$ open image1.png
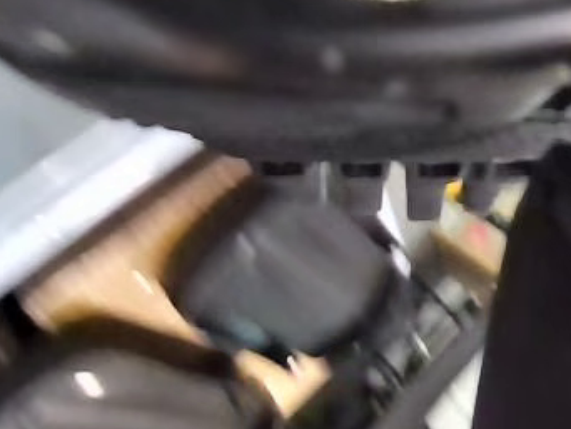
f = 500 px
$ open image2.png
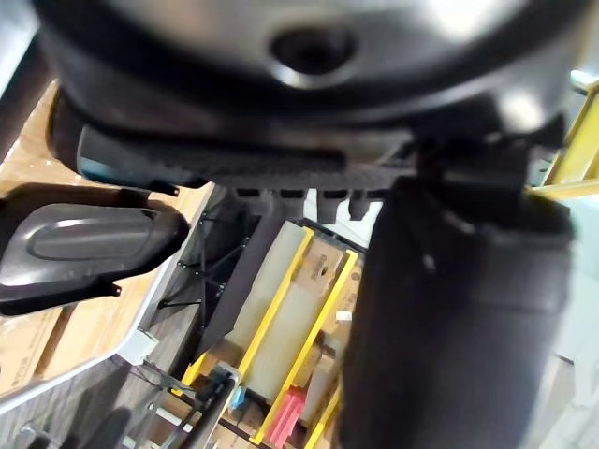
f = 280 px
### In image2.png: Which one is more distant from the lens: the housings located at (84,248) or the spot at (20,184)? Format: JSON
{"value": "housings located at (84,248)"}

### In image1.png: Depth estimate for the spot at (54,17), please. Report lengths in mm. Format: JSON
{"value_mm": 52}

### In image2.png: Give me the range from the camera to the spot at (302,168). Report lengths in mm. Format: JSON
{"value_mm": 65}

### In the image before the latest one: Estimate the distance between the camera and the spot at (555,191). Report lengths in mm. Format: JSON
{"value_mm": 54}

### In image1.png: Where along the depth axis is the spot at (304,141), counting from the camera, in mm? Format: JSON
{"value_mm": 64}

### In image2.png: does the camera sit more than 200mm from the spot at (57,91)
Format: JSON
{"value": true}

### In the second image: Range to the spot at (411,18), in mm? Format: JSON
{"value_mm": 40}

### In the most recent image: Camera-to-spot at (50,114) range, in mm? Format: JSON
{"value_mm": 251}

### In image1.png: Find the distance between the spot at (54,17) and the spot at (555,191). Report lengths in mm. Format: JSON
{"value_mm": 54}

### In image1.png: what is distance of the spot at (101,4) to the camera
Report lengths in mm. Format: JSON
{"value_mm": 49}

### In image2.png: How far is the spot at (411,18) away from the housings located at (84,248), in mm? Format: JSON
{"value_mm": 440}

